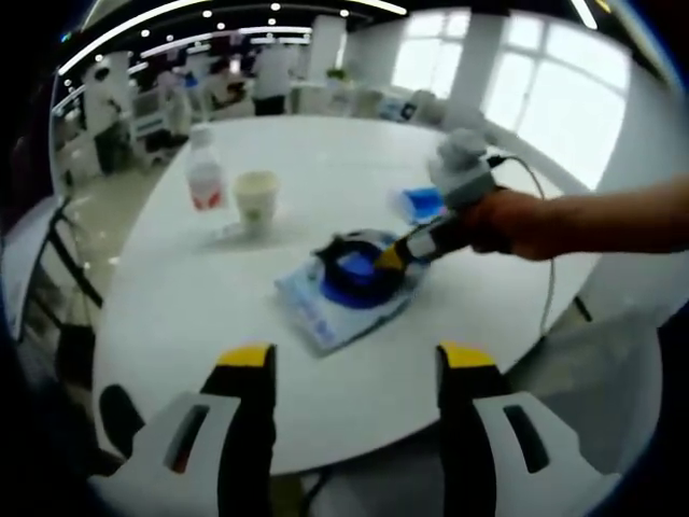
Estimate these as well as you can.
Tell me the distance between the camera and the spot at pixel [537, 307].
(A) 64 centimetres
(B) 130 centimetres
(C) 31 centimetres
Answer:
(C) 31 centimetres
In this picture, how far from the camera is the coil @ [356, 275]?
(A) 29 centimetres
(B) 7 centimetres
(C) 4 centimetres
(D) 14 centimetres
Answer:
(A) 29 centimetres
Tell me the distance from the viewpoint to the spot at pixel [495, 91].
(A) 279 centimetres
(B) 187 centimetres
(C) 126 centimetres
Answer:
(B) 187 centimetres
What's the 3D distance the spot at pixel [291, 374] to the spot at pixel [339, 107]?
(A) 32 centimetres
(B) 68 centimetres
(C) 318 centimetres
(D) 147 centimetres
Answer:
(C) 318 centimetres
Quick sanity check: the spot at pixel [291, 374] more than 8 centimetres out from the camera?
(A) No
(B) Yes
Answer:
(B) Yes
